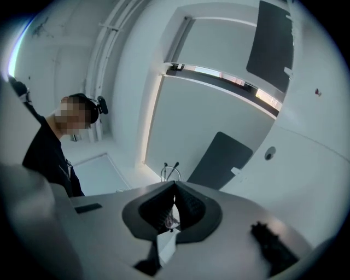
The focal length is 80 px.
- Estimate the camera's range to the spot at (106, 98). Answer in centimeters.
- 105.6 cm
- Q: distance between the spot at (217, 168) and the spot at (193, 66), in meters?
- 0.954 m
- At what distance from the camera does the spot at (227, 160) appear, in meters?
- 0.451 m
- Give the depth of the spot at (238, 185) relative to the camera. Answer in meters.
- 0.358 m
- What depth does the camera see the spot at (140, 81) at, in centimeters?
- 69.0 cm
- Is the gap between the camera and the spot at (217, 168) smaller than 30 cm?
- no
